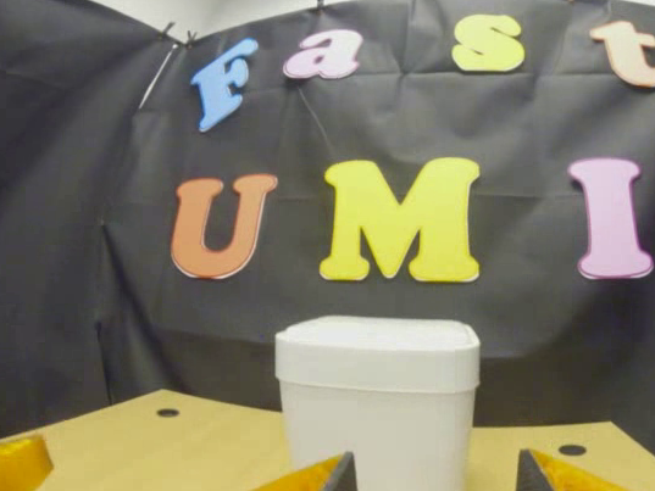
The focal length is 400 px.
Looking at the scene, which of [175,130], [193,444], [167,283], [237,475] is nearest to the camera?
[237,475]

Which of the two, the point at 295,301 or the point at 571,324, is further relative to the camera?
the point at 295,301

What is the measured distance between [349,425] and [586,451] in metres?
0.521

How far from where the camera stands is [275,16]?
1153 millimetres

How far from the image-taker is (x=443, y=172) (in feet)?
2.719

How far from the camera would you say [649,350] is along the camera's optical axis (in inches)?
22.85

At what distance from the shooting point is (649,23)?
0.642 meters

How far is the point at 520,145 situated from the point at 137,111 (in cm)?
121.4

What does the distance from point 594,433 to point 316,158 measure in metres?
0.967

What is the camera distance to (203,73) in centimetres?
116.9

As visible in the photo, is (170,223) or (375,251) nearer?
(375,251)

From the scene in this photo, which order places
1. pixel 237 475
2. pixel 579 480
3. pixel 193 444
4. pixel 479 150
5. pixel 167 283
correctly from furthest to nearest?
pixel 167 283 → pixel 479 150 → pixel 193 444 → pixel 237 475 → pixel 579 480

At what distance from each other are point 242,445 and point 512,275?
0.678 metres

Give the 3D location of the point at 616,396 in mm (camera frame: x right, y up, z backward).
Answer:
(602, -366, -602)

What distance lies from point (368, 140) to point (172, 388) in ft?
3.016

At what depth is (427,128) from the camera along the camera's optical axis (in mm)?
873

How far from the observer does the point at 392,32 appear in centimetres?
98.0

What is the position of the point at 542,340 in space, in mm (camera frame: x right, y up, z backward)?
(426, -216, -674)

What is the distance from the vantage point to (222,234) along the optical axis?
0.999 meters

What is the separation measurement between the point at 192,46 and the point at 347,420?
1.459 metres

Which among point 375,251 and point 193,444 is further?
point 375,251

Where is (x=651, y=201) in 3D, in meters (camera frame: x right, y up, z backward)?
(0.664, 0.132, -0.606)

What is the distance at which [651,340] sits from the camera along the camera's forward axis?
0.580 metres
